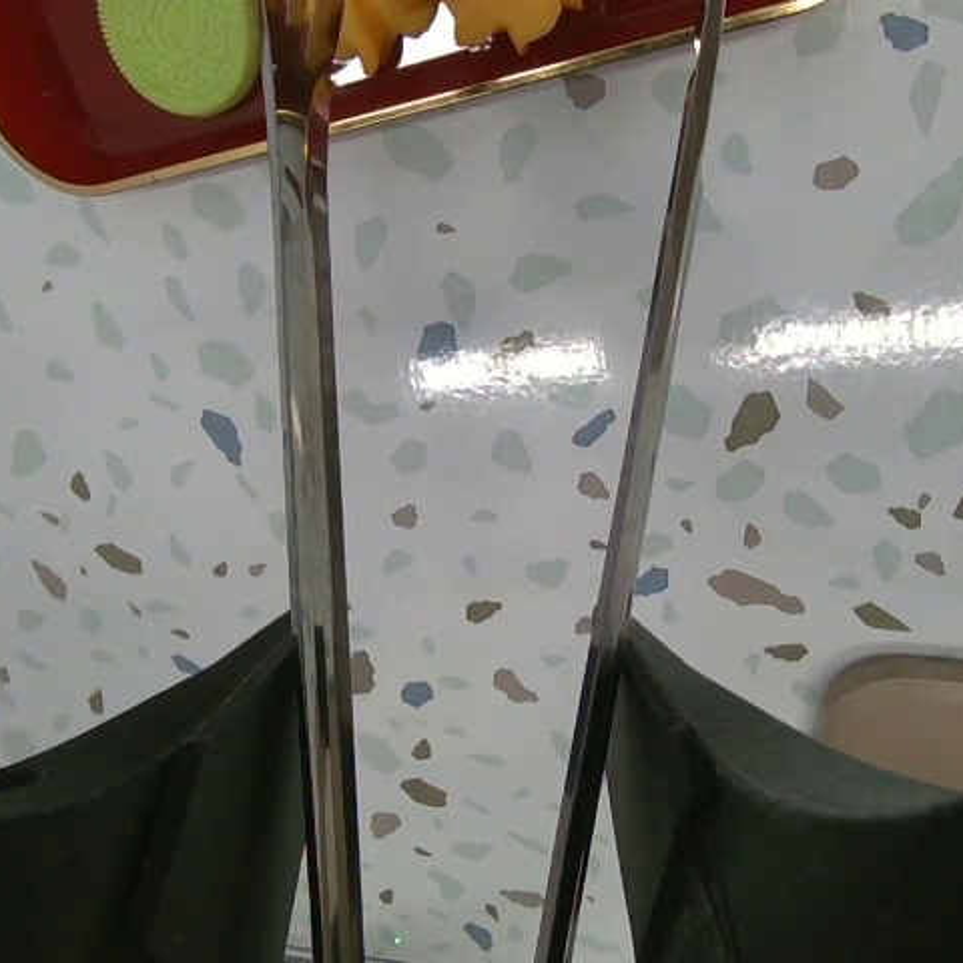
finger-to-red tray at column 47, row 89 gap	20.2 centimeters
